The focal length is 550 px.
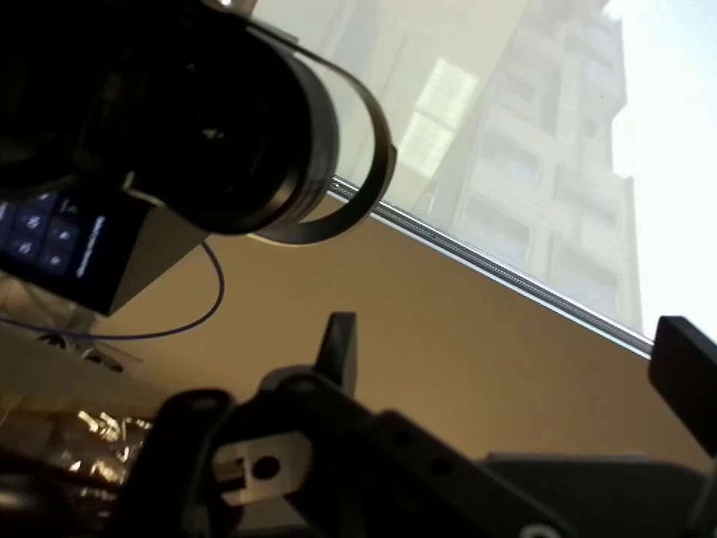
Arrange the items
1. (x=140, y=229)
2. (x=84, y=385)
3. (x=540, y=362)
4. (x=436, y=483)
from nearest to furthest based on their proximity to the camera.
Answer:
1. (x=436, y=483)
2. (x=140, y=229)
3. (x=84, y=385)
4. (x=540, y=362)

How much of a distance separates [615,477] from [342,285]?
861mm

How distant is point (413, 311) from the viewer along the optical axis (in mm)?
951

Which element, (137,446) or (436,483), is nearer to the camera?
(436,483)

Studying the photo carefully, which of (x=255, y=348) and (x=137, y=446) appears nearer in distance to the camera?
(x=137, y=446)

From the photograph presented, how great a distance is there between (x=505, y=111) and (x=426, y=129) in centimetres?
14.6

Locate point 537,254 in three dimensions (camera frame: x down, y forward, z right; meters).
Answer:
(-0.028, 1.026, 0.343)

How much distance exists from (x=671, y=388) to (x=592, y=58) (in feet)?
3.160

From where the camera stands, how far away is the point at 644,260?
1.012 metres

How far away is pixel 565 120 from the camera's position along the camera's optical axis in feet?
3.199

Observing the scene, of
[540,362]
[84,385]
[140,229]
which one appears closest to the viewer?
[140,229]

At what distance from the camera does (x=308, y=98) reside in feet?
0.942

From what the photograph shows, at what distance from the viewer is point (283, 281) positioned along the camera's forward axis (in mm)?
948

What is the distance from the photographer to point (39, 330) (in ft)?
2.979

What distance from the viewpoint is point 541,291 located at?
0.988 meters

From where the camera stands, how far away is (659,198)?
3.242ft

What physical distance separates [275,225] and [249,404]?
205 millimetres

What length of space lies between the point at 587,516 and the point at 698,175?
1097 mm

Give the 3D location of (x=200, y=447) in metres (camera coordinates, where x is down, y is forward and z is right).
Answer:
(0.030, 0.096, -0.027)

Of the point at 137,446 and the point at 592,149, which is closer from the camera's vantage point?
the point at 137,446

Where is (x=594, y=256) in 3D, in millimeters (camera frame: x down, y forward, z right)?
(-24, 1018, 453)

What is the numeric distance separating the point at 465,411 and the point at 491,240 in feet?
1.057

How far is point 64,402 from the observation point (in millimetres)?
318
